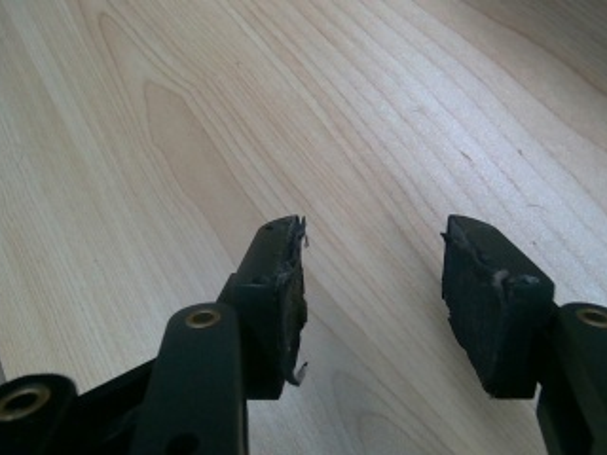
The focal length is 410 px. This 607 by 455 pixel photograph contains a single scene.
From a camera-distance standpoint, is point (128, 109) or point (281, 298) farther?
point (128, 109)

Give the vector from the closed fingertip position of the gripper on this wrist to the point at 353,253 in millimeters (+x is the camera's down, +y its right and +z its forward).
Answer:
(3, -1, 35)

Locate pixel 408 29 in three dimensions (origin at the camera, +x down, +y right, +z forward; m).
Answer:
(-0.078, 0.041, 0.158)

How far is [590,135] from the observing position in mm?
125

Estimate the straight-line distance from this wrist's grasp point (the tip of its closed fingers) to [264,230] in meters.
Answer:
0.03

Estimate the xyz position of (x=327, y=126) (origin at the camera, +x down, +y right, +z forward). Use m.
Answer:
(-0.040, 0.010, 0.161)

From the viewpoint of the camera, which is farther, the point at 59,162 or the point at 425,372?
the point at 59,162

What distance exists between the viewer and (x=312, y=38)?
0.569 feet

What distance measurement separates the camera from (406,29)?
158 mm

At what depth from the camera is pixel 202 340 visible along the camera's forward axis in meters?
0.07

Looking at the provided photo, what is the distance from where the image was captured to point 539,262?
0.402ft

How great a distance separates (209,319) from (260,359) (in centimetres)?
1.3

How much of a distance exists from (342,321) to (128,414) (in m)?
0.09

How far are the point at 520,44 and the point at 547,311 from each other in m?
0.11

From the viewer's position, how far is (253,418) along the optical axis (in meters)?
0.15

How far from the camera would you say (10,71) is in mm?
244

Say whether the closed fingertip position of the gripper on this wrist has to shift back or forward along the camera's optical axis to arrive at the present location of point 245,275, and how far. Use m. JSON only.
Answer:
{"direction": "back", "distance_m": 0.033}

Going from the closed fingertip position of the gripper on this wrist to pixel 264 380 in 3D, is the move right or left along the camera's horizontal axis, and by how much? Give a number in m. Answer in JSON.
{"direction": "left", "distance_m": 0.026}

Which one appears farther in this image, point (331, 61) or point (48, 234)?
point (48, 234)

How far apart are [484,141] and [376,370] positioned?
0.09m

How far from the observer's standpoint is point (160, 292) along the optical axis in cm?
17.3

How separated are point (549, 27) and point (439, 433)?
14.2cm

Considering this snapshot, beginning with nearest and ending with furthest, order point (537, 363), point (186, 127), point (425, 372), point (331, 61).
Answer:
point (537, 363), point (425, 372), point (331, 61), point (186, 127)

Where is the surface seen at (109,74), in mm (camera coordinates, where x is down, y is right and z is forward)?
(-76, -96, 214)

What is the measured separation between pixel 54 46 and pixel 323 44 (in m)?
0.16

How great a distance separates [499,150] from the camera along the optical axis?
0.441 ft

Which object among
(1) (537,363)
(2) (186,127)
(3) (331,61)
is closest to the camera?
(1) (537,363)
